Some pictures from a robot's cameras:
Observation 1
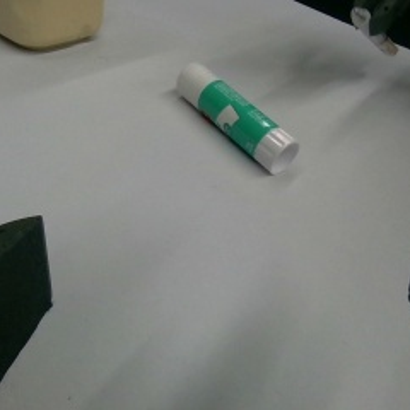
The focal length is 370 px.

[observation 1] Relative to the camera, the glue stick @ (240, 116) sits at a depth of 23.1 cm.
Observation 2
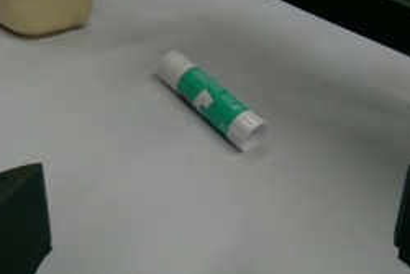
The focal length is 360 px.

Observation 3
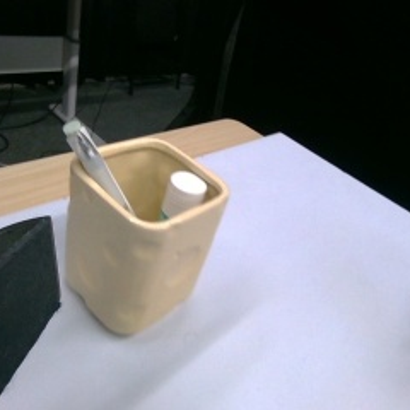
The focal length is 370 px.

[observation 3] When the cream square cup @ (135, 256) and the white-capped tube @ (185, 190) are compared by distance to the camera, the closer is the cream square cup.
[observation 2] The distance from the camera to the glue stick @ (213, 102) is 24.8 cm.
